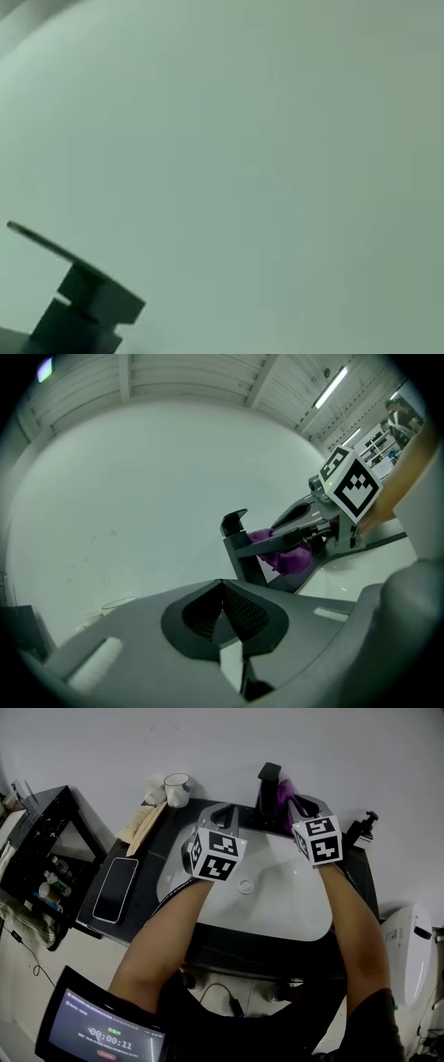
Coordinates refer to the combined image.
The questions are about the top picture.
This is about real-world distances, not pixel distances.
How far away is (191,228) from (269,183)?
77 mm

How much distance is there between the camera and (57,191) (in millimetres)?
299

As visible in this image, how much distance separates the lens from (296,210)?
0.723ft

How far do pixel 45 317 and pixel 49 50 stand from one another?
1.087 meters

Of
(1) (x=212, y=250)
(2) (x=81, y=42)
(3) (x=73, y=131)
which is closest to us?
(1) (x=212, y=250)

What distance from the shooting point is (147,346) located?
6.16 inches

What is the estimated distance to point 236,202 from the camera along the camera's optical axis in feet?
0.770

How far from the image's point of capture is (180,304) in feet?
0.585

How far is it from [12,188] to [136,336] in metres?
0.344

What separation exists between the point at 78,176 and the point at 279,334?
290 millimetres

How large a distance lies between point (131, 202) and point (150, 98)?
0.616 ft

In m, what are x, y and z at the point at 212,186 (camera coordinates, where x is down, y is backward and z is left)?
(0.008, -0.251, 0.008)

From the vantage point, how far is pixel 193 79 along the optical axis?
389mm

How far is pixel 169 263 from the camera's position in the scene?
0.669 ft

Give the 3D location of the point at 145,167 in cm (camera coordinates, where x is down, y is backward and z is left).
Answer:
(-1.3, -28.8, 8.2)

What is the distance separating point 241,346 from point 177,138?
22.7 centimetres

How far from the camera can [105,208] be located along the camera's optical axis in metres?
0.259

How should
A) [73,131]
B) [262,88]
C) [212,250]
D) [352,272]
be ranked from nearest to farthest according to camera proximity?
[352,272] → [212,250] → [262,88] → [73,131]

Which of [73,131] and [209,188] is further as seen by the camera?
[73,131]

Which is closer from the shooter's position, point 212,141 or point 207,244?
point 207,244

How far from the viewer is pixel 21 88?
0.677 m

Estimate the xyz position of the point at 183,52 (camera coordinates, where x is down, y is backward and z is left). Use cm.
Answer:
(-21.5, -46.4, 5.3)
